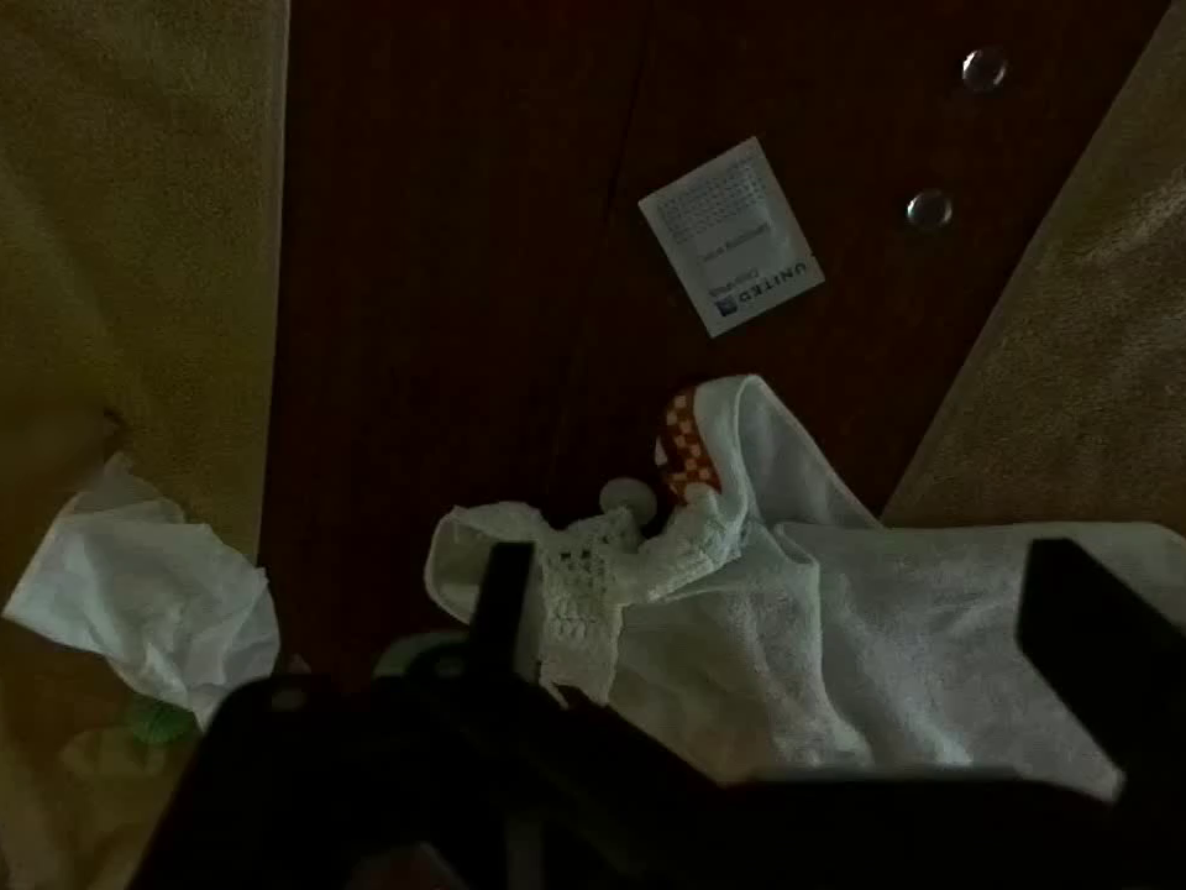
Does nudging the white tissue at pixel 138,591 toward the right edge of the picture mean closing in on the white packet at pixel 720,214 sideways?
yes
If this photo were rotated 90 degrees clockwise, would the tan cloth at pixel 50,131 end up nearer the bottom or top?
top
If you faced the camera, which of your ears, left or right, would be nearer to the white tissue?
right
